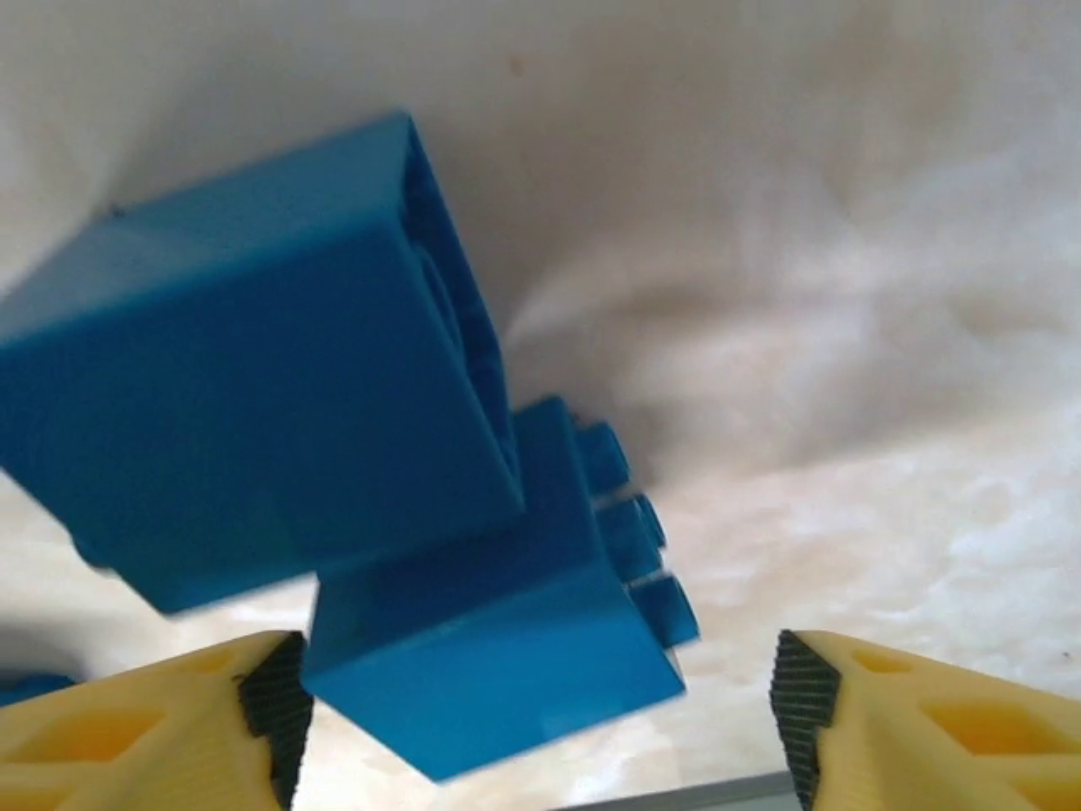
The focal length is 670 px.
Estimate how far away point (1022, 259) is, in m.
0.09
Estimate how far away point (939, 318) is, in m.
0.10
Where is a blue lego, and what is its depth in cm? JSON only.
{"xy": [254, 392], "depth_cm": 5.1}
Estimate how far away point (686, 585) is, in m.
0.12
